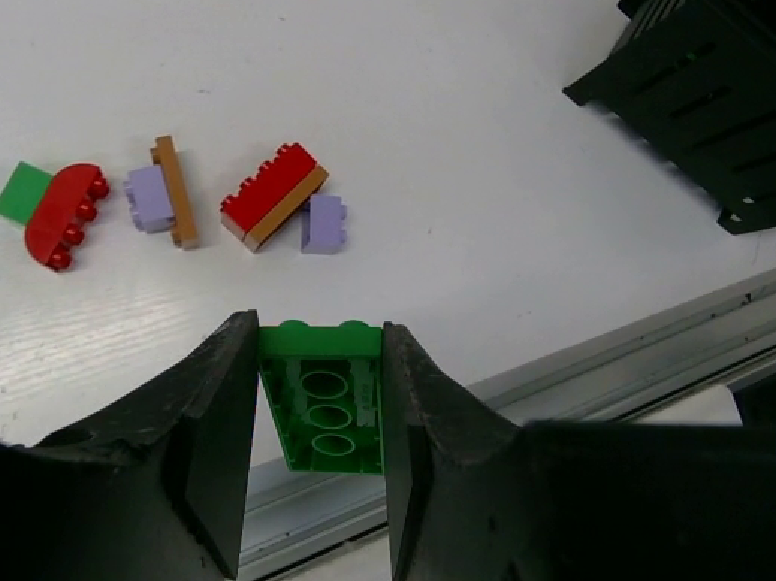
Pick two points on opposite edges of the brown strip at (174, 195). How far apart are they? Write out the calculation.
Physical span ≈ 6.6 cm
Edge pixels: (160, 138), (188, 248)
Span in pixels = sqrt((188 - 160)^2 + (248 - 138)^2) = 114 px
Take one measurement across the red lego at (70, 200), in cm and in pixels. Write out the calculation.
Physical span ≈ 6.0 cm
Edge pixels: (39, 260), (90, 164)
Span in pixels = sqrt((90 - 39)^2 + (260 - 164)^2) = 109 px
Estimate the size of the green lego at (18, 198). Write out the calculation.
Physical span ≈ 3.1 cm
Edge pixels: (8, 217), (36, 168)
Span in pixels = sqrt((36 - 8)^2 + (217 - 168)^2) = 56 px
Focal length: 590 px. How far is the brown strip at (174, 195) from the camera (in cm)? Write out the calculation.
Depth = focal length * physical span / span in pixels = 590 * 6.6 / 114 = 34.2 cm
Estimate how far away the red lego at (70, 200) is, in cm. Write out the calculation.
Depth = focal length * physical span / span in pixels = 590 * 6.0 / 109 = 32.5 cm
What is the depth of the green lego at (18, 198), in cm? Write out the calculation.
Depth = focal length * physical span / span in pixels = 590 * 3.1 / 56 = 32.7 cm
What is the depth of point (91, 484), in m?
0.050
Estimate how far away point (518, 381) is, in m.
0.414
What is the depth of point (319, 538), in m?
0.367
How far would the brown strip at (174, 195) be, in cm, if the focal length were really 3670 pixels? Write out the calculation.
Depth = focal length * physical span / span in pixels = 3670 * 6.6 / 114 = 212.5 cm
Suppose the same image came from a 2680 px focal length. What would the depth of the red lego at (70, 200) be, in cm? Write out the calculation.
Depth = focal length * physical span / span in pixels = 2680 * 6.0 / 109 = 147.5 cm
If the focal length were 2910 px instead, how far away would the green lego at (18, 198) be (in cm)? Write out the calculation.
Depth = focal length * physical span / span in pixels = 2910 * 3.1 / 56 = 161.1 cm
